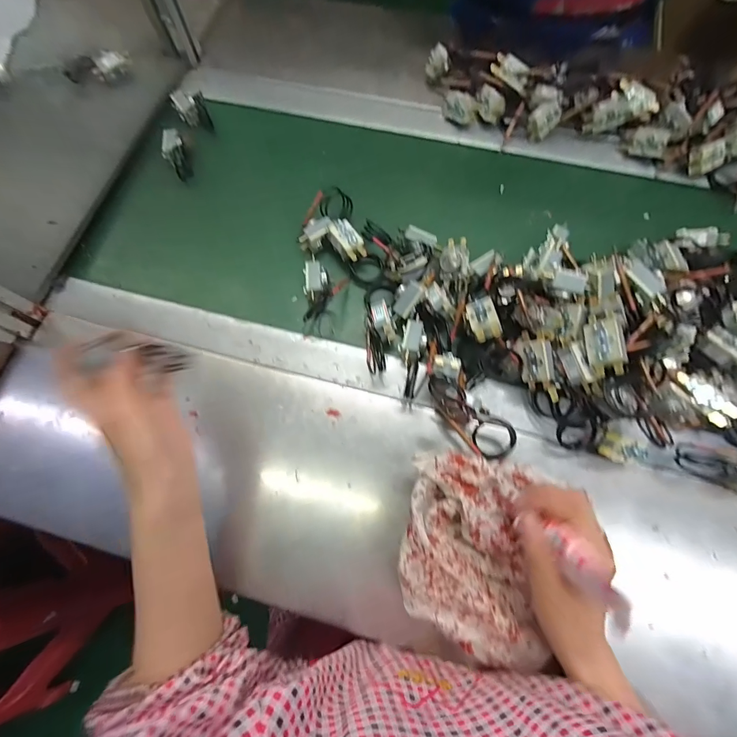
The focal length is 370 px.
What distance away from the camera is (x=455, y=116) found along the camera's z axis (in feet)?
1.673

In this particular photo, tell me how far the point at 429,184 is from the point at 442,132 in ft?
0.242

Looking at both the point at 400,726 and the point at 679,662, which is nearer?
the point at 400,726

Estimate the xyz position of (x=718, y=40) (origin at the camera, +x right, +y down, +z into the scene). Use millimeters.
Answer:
(633, -594, 663)

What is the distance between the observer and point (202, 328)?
1.407ft

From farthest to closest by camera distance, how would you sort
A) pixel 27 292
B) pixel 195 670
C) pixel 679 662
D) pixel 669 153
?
pixel 669 153, pixel 27 292, pixel 679 662, pixel 195 670

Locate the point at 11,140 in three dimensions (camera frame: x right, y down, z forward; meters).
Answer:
(-0.506, -0.323, 0.520)

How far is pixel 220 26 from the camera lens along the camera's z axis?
23.73 inches

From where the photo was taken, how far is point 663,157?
0.480 meters

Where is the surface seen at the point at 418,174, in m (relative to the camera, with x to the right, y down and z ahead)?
(0.081, -0.310, 0.585)

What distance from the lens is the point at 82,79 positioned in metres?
0.527

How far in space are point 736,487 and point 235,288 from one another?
0.638 m

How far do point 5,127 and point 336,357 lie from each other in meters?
0.596

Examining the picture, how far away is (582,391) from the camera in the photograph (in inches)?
13.81

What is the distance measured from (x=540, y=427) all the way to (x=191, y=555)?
0.346 meters

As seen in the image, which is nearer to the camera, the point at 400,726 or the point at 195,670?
the point at 400,726

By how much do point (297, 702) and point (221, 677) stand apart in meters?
0.093

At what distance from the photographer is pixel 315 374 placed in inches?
16.20

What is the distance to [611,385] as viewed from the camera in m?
0.364

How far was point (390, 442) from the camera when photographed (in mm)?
390

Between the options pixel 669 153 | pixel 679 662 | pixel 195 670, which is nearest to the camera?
pixel 195 670

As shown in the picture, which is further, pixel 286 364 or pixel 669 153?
pixel 669 153

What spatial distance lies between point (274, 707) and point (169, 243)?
1.774 ft
